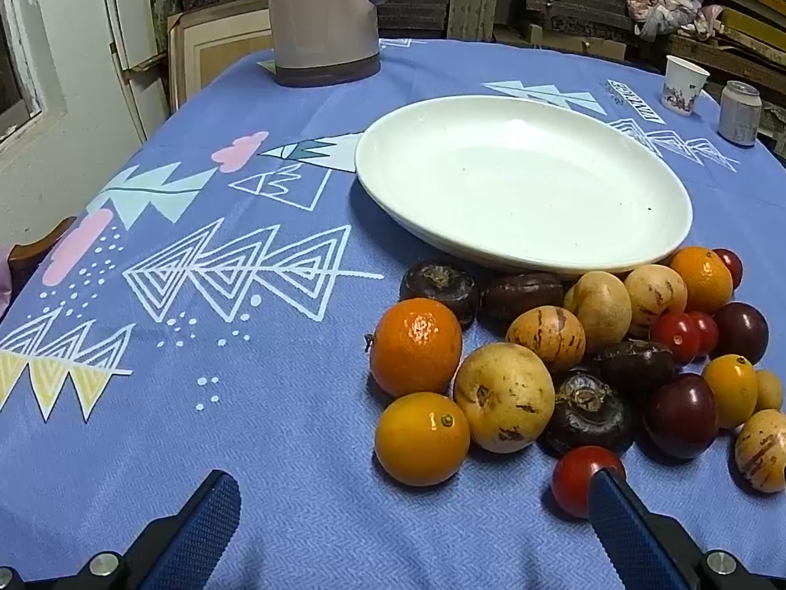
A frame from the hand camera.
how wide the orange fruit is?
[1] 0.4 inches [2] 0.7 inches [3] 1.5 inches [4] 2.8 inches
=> 3
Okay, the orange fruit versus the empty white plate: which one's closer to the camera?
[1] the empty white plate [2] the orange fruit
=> 2
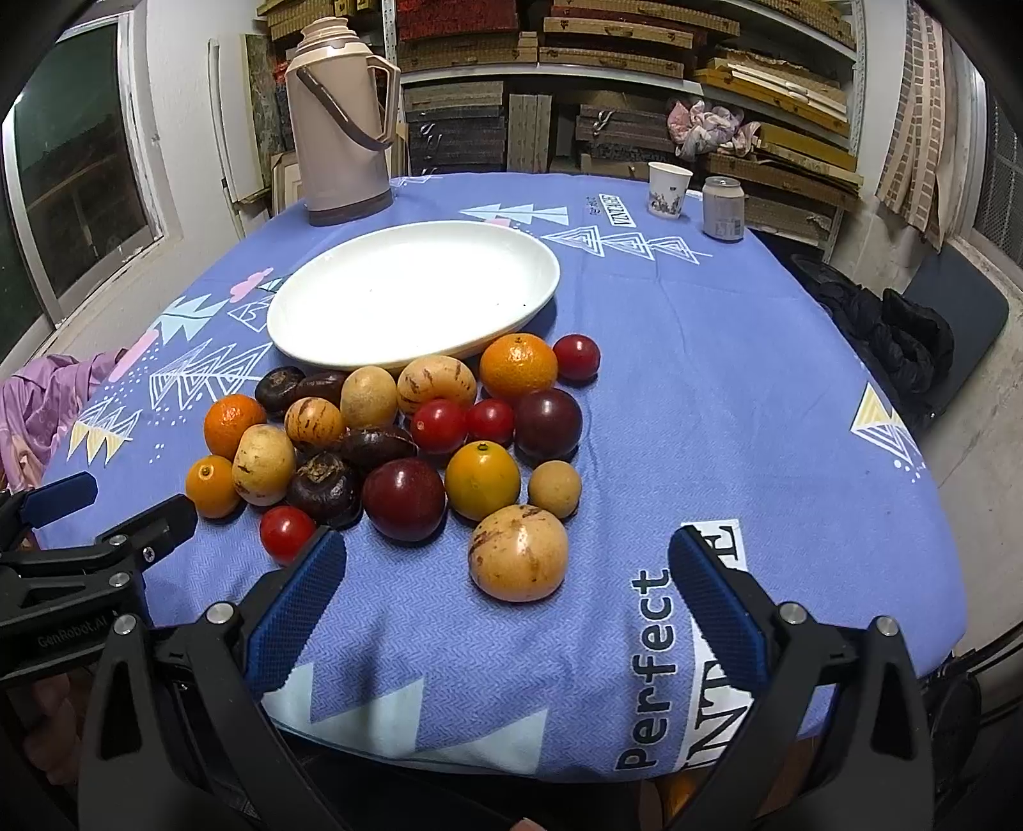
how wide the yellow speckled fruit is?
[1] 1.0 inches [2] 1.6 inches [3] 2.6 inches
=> 2
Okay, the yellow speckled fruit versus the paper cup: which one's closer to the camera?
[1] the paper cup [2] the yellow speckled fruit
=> 2
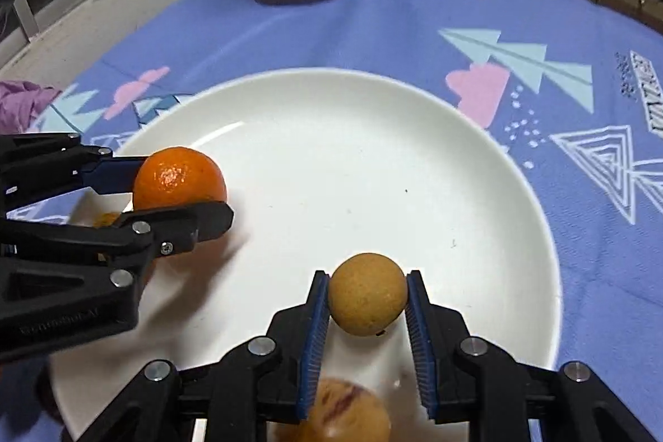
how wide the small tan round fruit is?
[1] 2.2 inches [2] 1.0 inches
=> 2
